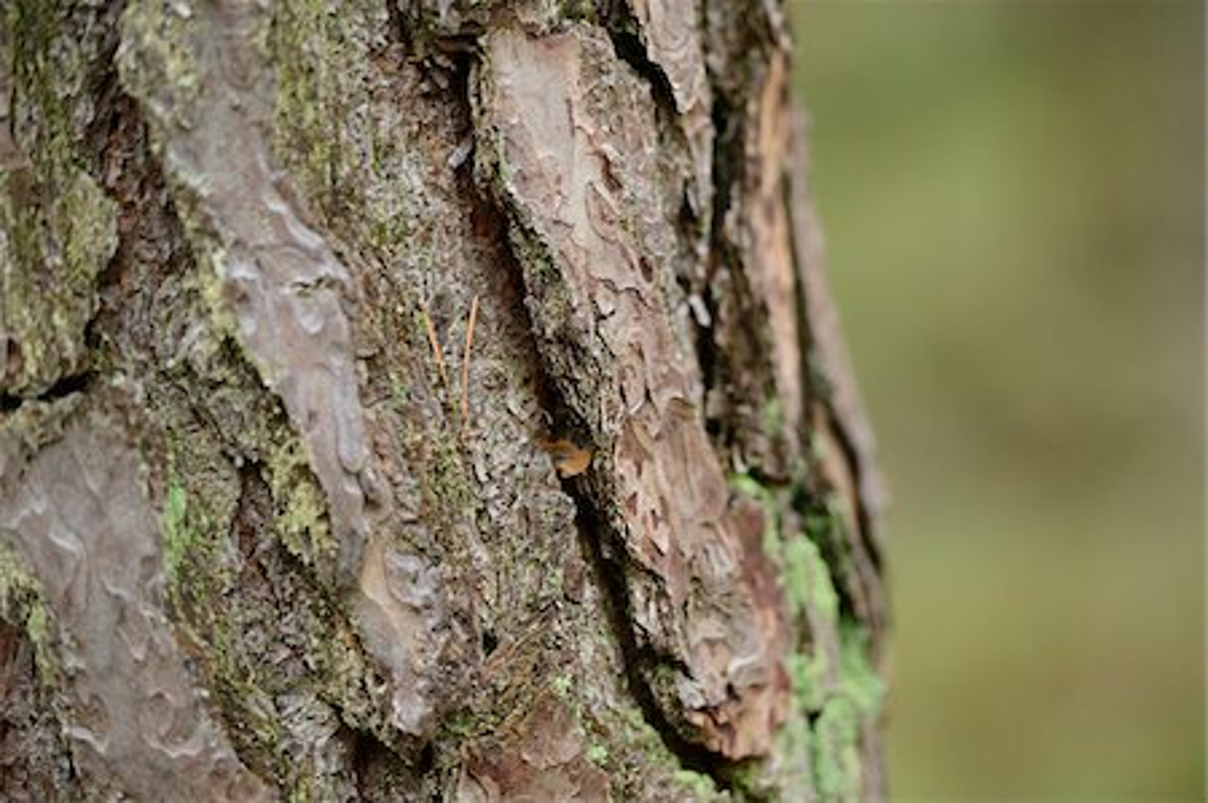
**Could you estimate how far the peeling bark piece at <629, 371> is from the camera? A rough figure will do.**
81 cm

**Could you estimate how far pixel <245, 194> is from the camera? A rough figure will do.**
73 cm

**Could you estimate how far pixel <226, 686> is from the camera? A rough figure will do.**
76 cm

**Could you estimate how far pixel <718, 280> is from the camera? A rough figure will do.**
89 cm

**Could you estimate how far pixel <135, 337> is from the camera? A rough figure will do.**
75 cm

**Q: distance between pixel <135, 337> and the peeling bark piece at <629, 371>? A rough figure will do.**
16 cm

